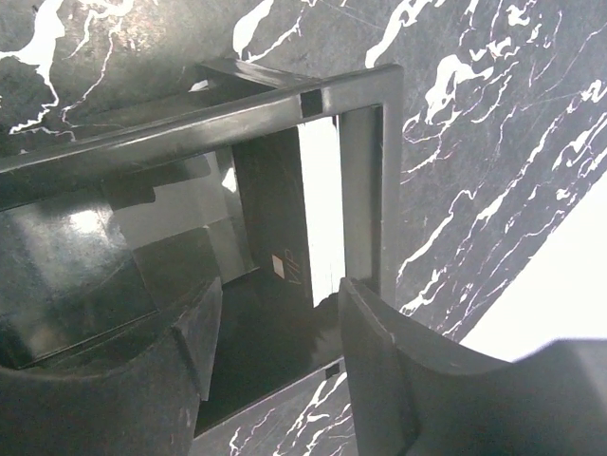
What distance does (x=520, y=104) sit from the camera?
29.5 cm

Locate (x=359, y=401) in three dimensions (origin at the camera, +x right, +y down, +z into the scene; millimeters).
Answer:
(14, 45, 106)

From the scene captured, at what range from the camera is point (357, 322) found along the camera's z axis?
0.359ft

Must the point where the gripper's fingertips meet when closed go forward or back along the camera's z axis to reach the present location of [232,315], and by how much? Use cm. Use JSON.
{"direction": "forward", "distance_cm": 4.9}

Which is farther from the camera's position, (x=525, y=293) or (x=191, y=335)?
(x=525, y=293)

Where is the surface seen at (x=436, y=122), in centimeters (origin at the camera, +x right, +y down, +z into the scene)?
(8.2, -6.5, 25.8)

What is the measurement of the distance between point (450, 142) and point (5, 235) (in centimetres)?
25.0

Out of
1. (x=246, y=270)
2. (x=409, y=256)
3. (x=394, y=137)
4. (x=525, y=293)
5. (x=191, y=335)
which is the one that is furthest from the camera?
(x=525, y=293)

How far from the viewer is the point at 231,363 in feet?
0.564

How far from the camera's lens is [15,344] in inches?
6.89

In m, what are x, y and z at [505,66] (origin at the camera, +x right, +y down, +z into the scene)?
(0.130, -0.104, 0.270)

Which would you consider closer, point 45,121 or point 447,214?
point 45,121

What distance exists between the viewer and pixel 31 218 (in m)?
0.159

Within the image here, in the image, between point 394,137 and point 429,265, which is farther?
point 429,265

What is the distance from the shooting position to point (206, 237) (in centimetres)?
20.4

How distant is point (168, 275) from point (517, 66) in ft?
0.841

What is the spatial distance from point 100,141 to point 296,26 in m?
0.126

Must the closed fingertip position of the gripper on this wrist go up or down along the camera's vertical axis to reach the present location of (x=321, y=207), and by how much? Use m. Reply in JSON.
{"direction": "up", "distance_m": 0.028}

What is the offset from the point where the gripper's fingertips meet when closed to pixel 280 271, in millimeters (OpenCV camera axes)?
(-2, 0, 45)

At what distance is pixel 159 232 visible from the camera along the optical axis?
0.622ft

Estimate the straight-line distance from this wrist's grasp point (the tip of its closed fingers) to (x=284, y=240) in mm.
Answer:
31

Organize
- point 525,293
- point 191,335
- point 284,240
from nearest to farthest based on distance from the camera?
1. point 191,335
2. point 284,240
3. point 525,293

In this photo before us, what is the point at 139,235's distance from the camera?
0.185 meters

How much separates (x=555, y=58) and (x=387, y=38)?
15.7 cm

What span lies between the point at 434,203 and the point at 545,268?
20.9 centimetres

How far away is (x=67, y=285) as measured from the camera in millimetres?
176

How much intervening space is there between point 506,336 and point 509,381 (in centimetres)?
42.0
